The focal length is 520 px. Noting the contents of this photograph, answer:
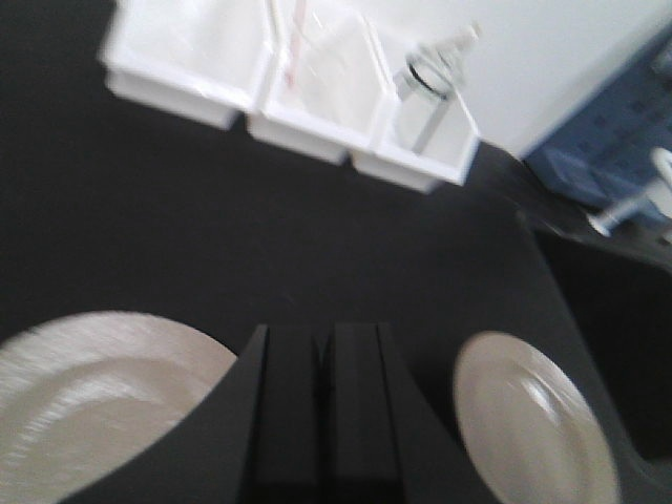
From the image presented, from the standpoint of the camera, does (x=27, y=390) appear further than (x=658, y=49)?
No

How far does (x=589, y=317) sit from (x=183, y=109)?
2.215 feet

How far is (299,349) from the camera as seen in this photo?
0.105 m

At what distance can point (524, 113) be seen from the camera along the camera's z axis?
3.248 feet

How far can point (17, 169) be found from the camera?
43.9 cm

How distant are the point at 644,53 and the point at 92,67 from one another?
83.5 cm

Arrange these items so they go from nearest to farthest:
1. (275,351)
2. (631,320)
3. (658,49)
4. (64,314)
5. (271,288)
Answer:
(275,351) < (64,314) < (271,288) < (658,49) < (631,320)

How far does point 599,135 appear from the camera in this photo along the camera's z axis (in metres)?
1.030

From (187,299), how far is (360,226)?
25.9 cm

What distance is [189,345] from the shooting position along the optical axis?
0.374 meters

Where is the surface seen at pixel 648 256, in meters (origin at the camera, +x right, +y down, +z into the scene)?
(0.671, 0.054, 1.076)

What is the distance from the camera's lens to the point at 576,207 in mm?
1036

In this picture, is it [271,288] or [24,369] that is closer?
[24,369]

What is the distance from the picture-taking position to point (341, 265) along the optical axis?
57.7 centimetres

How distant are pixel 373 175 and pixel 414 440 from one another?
655 mm

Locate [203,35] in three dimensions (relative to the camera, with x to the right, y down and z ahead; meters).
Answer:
(-0.147, -0.241, 0.644)

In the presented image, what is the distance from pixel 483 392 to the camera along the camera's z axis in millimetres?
526

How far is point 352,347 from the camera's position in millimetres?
105

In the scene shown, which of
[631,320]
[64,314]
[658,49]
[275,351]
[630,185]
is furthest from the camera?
[630,185]

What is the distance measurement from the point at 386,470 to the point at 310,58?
72.4cm

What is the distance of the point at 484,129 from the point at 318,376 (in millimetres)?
977

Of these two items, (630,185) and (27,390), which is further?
(630,185)

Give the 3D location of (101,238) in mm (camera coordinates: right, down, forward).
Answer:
(-186, 7, 440)
